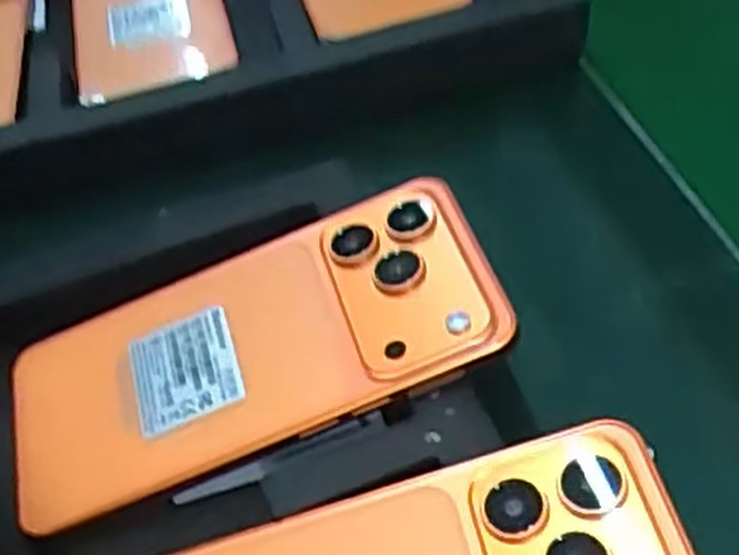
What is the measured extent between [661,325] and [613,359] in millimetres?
23

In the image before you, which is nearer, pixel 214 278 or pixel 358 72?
pixel 214 278

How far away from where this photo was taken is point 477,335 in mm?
274

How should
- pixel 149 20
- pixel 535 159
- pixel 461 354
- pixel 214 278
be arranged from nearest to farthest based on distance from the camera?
pixel 461 354, pixel 214 278, pixel 535 159, pixel 149 20

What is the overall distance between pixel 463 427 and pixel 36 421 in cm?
14.0

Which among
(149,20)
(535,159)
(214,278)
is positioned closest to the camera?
(214,278)

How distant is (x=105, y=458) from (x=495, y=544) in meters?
0.125

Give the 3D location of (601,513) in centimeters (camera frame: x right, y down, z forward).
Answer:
(5.8, 5.9, 23.1)

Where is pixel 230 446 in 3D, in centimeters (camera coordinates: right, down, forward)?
(-4.2, 5.1, 27.3)

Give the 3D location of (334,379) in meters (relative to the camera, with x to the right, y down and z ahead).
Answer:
(-0.011, 0.031, 0.280)

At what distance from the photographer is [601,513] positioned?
23.1cm

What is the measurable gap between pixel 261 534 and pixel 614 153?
0.732 feet

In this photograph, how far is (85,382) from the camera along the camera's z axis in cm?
30.7

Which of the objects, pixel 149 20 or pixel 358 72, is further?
pixel 149 20

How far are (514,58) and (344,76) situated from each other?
0.248ft

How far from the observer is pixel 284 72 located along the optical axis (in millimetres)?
396

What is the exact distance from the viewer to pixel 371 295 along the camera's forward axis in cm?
29.4

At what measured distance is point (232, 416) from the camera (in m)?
0.280

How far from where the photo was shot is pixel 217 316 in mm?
308

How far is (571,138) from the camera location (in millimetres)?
386

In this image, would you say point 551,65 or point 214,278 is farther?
point 551,65

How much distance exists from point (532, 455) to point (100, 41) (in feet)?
1.032

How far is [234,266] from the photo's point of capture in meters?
0.318
